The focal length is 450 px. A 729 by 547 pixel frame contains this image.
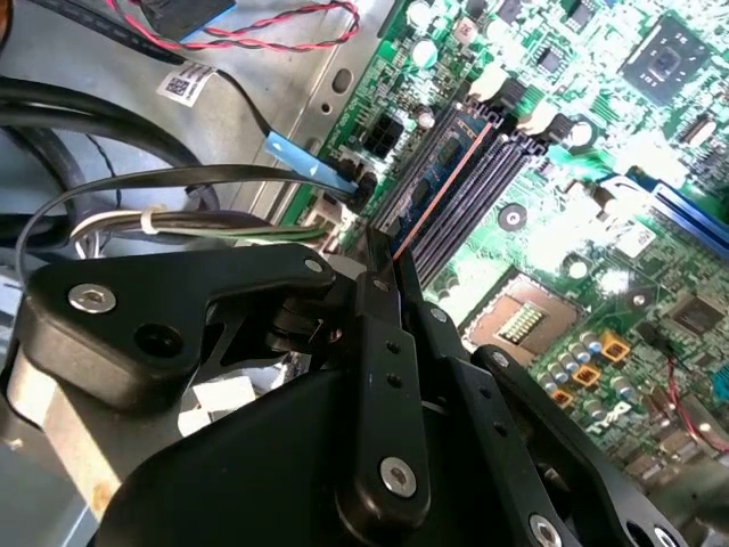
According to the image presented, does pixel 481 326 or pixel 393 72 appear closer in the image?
pixel 393 72

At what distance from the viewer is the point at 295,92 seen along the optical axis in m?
0.171

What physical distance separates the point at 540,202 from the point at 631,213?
3.8cm

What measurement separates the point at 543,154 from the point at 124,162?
163 millimetres

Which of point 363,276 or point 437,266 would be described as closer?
point 363,276

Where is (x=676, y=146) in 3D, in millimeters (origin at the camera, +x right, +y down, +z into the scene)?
(118, -48, 168)

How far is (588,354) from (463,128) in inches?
4.80

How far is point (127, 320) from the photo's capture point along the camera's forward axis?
0.224 ft

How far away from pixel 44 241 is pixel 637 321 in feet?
0.849

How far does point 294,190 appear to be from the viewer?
18.6 centimetres

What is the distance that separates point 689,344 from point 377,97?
18.8cm

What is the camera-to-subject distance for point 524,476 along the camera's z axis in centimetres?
7.2

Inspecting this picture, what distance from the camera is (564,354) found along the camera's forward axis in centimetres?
21.7

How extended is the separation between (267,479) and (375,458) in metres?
0.015

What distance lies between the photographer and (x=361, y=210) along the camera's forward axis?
0.544 ft

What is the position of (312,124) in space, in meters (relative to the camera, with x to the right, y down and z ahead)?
(-0.020, -0.057, 0.175)

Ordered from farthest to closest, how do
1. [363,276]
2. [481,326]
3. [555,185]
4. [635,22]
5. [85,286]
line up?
[481,326], [555,185], [635,22], [363,276], [85,286]

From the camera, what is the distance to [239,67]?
166 millimetres

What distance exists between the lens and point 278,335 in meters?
0.107

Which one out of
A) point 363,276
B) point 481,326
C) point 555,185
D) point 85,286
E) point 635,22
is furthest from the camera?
point 481,326

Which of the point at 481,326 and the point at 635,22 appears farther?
the point at 481,326

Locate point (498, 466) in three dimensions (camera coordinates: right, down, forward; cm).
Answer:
(2.1, 3.1, 7.1)

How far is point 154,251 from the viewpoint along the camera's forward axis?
0.205m
